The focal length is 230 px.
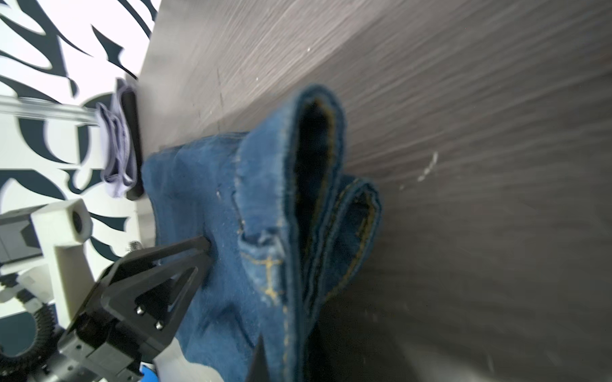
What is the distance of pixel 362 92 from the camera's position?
110 millimetres

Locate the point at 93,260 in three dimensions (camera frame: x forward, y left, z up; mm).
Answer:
(613, 604, -184)

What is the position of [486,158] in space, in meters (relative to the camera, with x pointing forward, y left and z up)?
(0.080, -0.061, 0.010)

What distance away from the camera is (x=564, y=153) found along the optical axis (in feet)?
0.222

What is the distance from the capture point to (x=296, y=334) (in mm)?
69

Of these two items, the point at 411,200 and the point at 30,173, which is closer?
the point at 411,200

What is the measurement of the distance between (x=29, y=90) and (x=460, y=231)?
0.875 m

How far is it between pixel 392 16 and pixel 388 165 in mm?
59

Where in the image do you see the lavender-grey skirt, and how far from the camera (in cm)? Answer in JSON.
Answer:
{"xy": [117, 153], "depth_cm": 49.0}

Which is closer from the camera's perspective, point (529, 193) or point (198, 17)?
point (529, 193)

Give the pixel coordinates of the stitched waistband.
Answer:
(265, 198)

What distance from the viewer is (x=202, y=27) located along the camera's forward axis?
0.775ft

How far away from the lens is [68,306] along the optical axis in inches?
6.52

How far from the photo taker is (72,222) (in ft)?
0.546

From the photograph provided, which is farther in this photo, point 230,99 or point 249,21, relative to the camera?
point 230,99

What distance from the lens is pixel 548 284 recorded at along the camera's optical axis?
0.072 meters

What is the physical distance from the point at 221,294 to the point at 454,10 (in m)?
0.244

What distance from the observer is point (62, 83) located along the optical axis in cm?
51.3
